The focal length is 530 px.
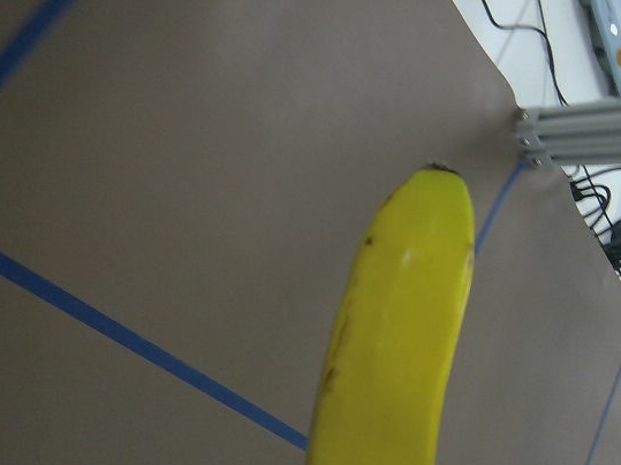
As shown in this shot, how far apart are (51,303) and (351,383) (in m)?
0.236

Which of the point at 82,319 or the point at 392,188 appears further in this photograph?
the point at 392,188

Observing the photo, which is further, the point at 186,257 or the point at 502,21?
the point at 502,21

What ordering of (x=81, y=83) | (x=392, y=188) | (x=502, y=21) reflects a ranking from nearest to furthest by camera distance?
(x=81, y=83), (x=392, y=188), (x=502, y=21)

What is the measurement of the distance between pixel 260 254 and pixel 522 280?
34.5 cm

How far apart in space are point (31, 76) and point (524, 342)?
21.47 inches

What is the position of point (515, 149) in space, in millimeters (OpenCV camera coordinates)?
(219, -89, 567)

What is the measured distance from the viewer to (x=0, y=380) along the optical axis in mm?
293

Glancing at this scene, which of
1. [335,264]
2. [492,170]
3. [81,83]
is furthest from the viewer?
[492,170]

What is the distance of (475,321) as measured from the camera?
1.792 feet

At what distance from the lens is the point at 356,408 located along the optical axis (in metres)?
0.127

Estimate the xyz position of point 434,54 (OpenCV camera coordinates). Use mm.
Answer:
(112, -161, 481)

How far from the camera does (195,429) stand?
14.37 inches

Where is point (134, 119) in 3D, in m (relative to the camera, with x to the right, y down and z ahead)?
(-0.107, -0.069, 0.325)

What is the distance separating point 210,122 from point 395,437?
274mm

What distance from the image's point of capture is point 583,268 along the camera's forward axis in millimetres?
676

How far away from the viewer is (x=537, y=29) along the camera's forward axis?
2.518 feet

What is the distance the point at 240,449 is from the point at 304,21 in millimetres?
317

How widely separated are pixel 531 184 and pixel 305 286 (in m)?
0.321

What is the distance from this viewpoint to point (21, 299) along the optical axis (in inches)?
11.66

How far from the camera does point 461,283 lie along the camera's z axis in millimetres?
137

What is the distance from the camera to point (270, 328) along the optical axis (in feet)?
1.296

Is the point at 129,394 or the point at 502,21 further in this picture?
the point at 502,21
